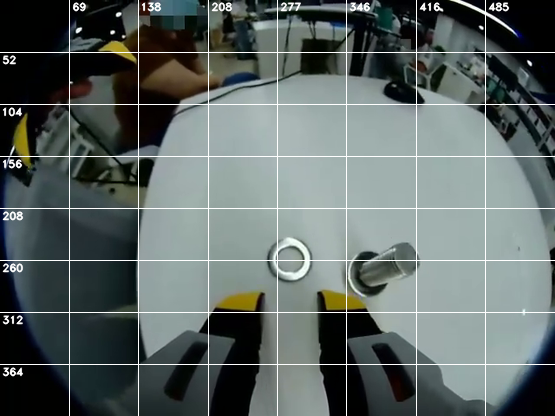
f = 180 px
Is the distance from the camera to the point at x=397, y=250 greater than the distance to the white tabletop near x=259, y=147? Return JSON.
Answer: {"result": false}
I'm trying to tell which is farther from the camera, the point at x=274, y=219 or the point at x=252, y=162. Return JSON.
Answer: {"result": "point at x=252, y=162"}
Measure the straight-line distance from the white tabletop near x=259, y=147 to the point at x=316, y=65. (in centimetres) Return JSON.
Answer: {"result_cm": 209.5}
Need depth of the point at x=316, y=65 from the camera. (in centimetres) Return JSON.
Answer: {"result_cm": 154.9}
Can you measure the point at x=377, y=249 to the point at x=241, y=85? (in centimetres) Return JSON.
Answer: {"result_cm": 37.0}
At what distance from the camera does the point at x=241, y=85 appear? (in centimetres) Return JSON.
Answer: {"result_cm": 30.2}
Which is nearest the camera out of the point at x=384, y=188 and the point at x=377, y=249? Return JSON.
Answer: {"result": "point at x=377, y=249"}
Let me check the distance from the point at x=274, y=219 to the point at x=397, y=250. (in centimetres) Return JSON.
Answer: {"result_cm": 10.8}
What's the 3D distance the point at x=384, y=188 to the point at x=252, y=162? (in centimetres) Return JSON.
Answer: {"result_cm": 14.7}
